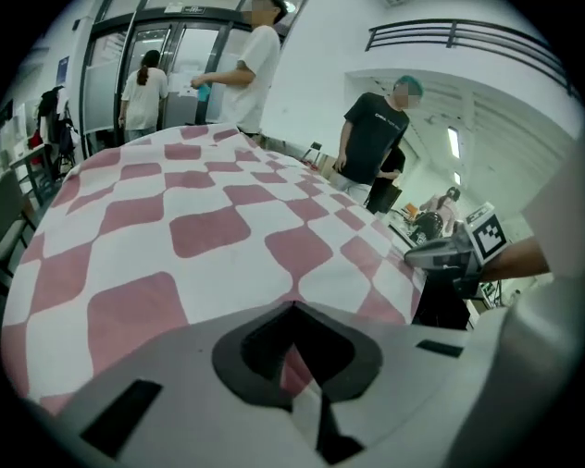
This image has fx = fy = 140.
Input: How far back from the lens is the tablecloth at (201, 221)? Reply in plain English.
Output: From where the picture was taken, the tablecloth at (201, 221) is about 146 millimetres away.
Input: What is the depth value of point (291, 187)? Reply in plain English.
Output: Measured from the camera, point (291, 187) is 317 millimetres away.
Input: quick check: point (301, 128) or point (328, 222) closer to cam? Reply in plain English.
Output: Between point (301, 128) and point (328, 222), the one more in the foreground is point (328, 222).
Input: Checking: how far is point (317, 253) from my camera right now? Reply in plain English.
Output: From the viewpoint of this photo, point (317, 253) is 176 millimetres away.
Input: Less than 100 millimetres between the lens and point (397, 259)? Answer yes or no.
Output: no
